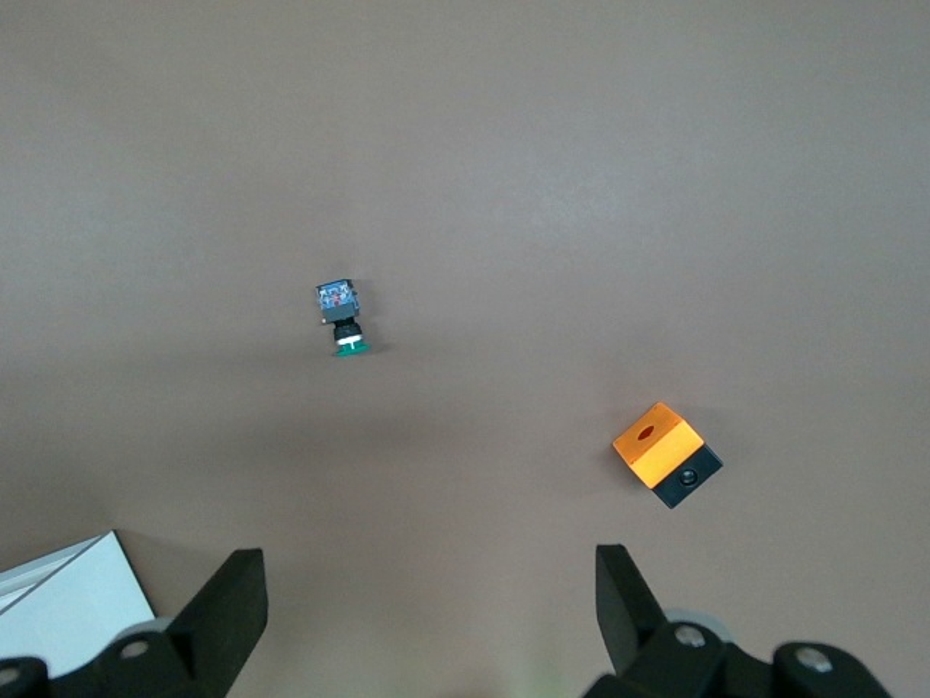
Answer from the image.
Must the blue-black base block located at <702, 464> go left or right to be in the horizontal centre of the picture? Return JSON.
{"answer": "left"}
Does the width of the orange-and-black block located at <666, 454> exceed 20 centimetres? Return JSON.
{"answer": false}
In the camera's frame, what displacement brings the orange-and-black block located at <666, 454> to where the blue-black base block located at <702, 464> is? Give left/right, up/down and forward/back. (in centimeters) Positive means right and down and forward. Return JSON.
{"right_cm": 4, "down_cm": 1, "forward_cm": 0}
